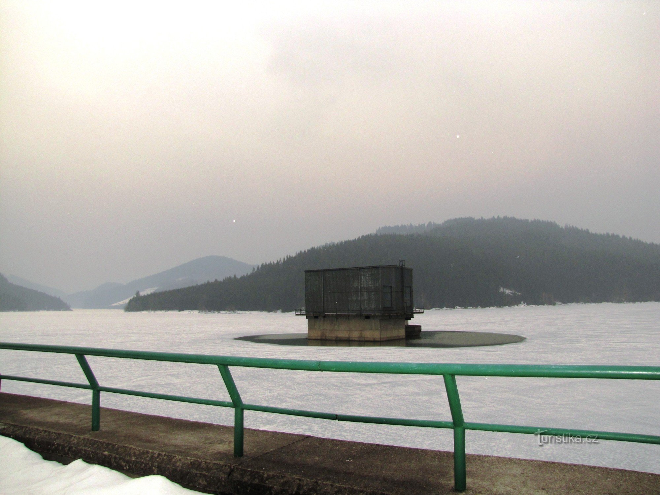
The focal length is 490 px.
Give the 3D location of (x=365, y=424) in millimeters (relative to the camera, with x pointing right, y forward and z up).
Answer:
(973, 13359, -4867)

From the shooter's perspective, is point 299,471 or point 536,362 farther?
point 536,362

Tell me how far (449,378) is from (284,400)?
1337 centimetres

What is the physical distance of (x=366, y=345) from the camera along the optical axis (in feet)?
136

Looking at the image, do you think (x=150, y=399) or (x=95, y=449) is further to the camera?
(x=150, y=399)

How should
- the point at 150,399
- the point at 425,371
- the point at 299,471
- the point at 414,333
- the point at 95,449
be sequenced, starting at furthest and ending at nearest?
the point at 414,333 > the point at 150,399 > the point at 95,449 > the point at 299,471 > the point at 425,371

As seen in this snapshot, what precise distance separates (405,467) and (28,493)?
3961 millimetres

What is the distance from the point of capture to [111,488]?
4898 mm

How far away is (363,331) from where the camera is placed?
4691 centimetres

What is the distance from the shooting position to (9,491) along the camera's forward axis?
17.3 ft

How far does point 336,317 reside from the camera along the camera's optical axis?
4906cm

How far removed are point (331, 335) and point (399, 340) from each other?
6.85 meters

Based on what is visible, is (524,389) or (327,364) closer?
(327,364)

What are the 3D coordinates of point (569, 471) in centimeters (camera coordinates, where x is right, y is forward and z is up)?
(229, 465, -213)

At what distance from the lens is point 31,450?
6.38 m

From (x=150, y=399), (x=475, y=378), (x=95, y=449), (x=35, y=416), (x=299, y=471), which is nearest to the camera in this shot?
(x=299, y=471)

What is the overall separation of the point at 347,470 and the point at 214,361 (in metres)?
1.73

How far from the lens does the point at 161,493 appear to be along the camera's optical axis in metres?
4.71

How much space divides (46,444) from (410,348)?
32717mm

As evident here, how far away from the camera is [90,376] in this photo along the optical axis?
6629mm

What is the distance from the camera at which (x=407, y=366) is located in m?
3.99

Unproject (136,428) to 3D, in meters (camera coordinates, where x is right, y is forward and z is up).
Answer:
(-2.60, 6.56, -2.43)

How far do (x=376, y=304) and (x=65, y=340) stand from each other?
3339 cm
